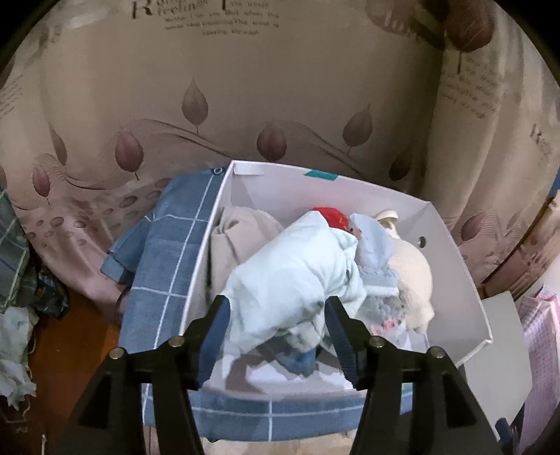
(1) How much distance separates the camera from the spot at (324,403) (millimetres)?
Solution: Somewhere near 179 mm.
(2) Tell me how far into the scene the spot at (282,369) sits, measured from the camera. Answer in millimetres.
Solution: It's about 202 mm away.
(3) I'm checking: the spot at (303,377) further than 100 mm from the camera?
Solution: yes
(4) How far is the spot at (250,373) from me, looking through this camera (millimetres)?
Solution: 195 mm or so.
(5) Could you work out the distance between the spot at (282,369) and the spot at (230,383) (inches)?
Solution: ~2.3 in
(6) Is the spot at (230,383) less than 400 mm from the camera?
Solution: yes
